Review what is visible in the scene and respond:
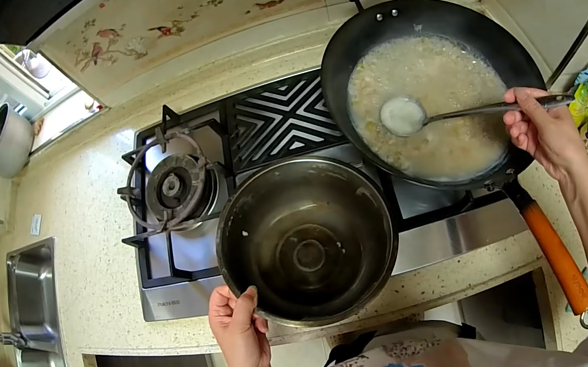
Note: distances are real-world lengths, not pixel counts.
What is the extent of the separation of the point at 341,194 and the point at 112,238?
527 mm

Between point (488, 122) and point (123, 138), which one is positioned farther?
point (123, 138)

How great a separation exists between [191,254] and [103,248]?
0.261 m

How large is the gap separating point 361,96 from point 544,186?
39.7cm

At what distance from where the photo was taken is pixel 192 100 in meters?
0.694

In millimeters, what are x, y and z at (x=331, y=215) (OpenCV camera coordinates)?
(59, 51, 490)

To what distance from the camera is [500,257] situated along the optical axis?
0.435 metres

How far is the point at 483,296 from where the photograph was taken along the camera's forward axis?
0.974m

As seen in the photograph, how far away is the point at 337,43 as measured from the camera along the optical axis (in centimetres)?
42.7

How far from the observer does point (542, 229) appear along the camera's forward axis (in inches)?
10.29

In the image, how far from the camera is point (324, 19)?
602 mm

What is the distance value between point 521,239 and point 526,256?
3.3 centimetres

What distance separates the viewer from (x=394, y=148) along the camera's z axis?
1.357 feet

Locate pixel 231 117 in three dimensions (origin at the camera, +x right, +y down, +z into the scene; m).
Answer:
(-0.132, -0.138, 0.628)

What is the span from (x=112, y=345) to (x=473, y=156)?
0.793 m

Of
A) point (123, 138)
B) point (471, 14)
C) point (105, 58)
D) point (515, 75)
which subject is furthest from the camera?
point (123, 138)

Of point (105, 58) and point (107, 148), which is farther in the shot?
point (107, 148)

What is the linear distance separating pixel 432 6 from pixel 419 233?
1.738 meters

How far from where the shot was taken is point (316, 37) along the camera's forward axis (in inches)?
24.88

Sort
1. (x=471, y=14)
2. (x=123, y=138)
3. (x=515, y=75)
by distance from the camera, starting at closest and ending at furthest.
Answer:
(x=515, y=75) < (x=471, y=14) < (x=123, y=138)

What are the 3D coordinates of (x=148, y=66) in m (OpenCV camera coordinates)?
(-0.340, -0.269, 0.620)

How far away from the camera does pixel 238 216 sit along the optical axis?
0.441m
